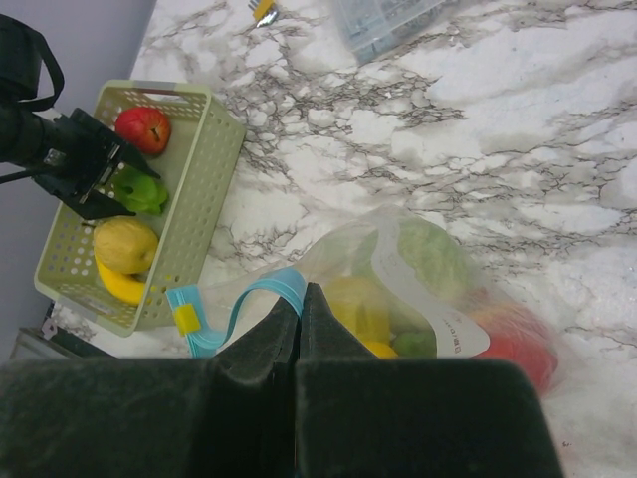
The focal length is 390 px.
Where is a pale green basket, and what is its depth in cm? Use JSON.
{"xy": [195, 166], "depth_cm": 43.8}
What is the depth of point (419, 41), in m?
0.434
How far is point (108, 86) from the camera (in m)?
0.520
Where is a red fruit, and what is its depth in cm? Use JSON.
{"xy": [142, 124], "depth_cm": 51.9}
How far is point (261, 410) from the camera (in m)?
0.049
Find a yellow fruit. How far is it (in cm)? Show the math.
Position in the image: (126, 244)
Endpoints: (125, 216), (125, 273)
Span in pixels = 273 − 216 = 57 px
True span ≈ 7.2 cm
Distance = focal length × true span ÷ span in pixels = 390 × 7.2 ÷ 57 = 49.3 cm
